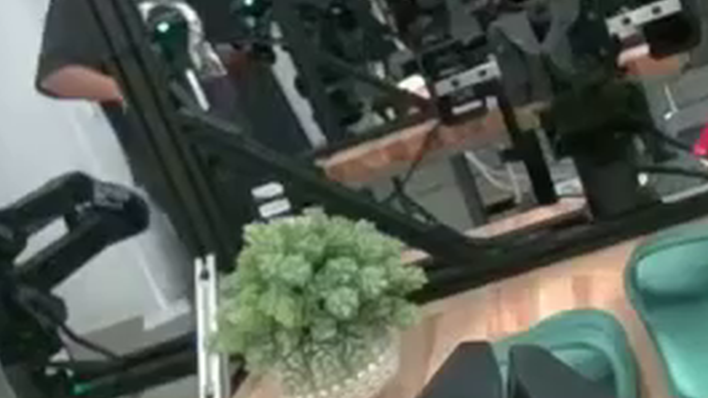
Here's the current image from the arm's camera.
Depth estimate for the spot at x=134, y=54, please.
A. 1340 mm
B. 2323 mm
C. 773 mm
Answer: C.
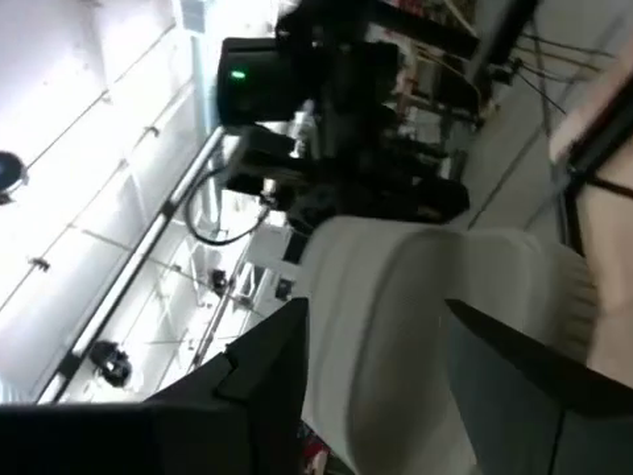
Depth estimate for the spot at x=278, y=438, please.
A. 464 mm
B. 135 mm
C. 251 mm
D. 73 mm
Answer: D.
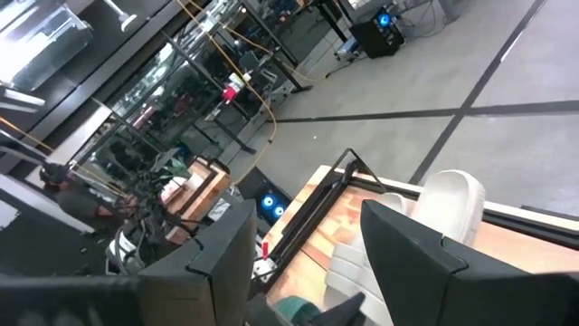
Depth estimate for the spot at x=153, y=255, please.
A. 699 mm
B. 1163 mm
C. 420 mm
Answer: C.
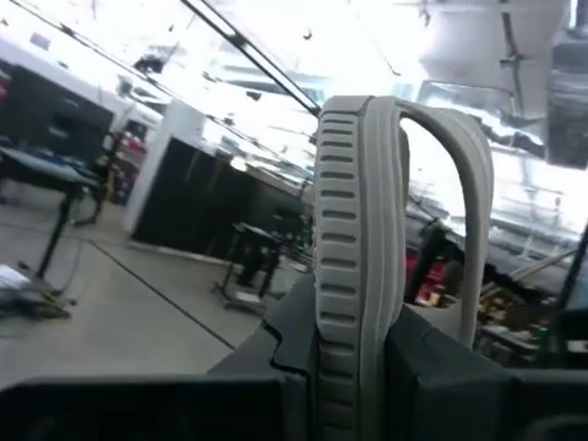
Depth estimate for the spot at x=188, y=390, please.
A. 35 mm
B. 54 mm
C. 85 mm
Answer: A.
